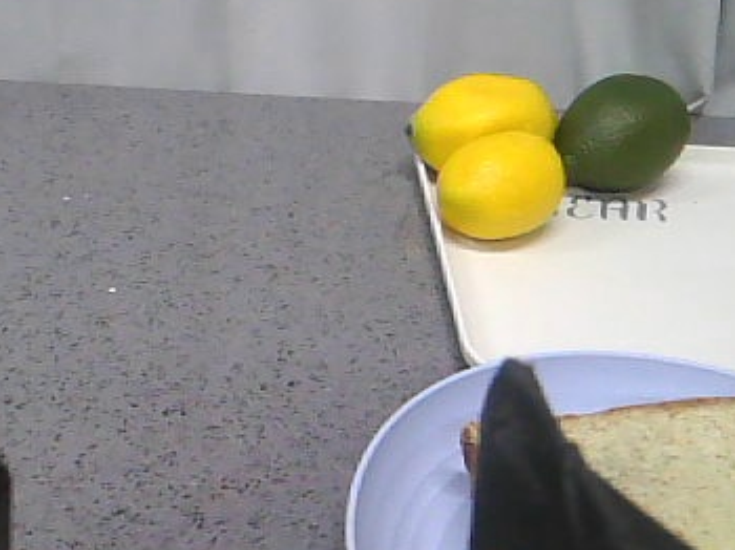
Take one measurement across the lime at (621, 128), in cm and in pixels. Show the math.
Real size ≈ 6.6 cm
Edges: (605, 78), (641, 187)
Size in pixels = √((641 - 605)² + (187 - 78)²) = 115 px
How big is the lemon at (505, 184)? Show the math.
Real size ≈ 6.5 cm
Edges: (437, 184), (563, 184)
Size in pixels = 563 - 437 = 126 px
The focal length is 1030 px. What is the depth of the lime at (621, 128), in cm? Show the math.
Depth = focal length × real size / size in pixels = 1030 × 6.6 / 115 = 59.1 cm
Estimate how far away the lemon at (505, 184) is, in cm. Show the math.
Depth = focal length × real size / size in pixels = 1030 × 6.5 / 126 = 53.1 cm
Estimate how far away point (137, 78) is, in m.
0.730
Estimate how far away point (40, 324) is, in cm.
47.3
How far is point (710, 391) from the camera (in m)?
0.406
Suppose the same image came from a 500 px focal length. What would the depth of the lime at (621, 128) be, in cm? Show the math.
Depth = focal length × real size / size in pixels = 500 × 6.6 / 115 = 28.7 cm
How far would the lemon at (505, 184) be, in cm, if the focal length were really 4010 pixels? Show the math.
Depth = focal length × real size / size in pixels = 4010 × 6.5 / 126 = 206.9 cm
